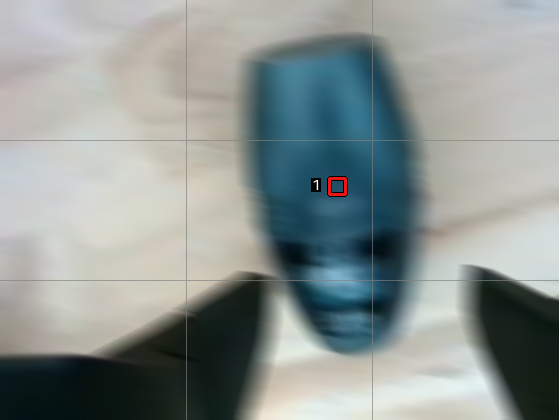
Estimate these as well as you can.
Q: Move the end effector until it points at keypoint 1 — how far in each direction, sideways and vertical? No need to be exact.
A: 0.01 meters to the left / 0.03 meters up.
